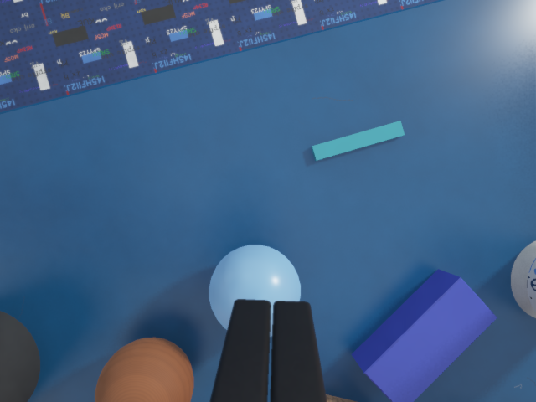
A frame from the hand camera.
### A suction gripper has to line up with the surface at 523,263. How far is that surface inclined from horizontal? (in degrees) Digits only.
90

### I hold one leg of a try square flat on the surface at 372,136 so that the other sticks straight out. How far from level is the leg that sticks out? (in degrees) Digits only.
90

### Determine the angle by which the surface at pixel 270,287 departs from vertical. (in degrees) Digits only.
66

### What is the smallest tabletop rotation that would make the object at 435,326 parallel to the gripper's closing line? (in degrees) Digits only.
45

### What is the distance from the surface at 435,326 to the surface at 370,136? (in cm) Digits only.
13.4

